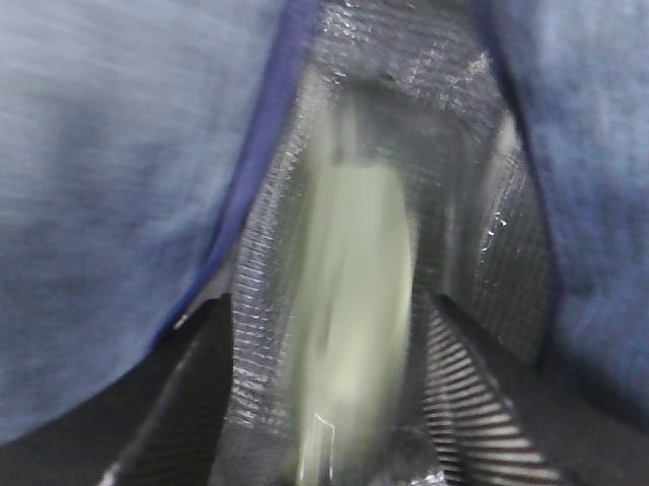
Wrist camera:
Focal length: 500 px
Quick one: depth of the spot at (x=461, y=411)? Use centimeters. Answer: Approximately 8.9 cm.
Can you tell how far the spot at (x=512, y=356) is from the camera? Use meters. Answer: Looks like 0.089 m.
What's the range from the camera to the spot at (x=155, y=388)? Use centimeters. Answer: About 7.9 cm from the camera.
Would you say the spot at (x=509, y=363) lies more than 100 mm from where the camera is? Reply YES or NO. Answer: NO.
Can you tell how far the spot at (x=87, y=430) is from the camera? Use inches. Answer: 2.7 in, roughly.
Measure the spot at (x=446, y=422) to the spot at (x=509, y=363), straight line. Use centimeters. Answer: Approximately 2.1 cm.
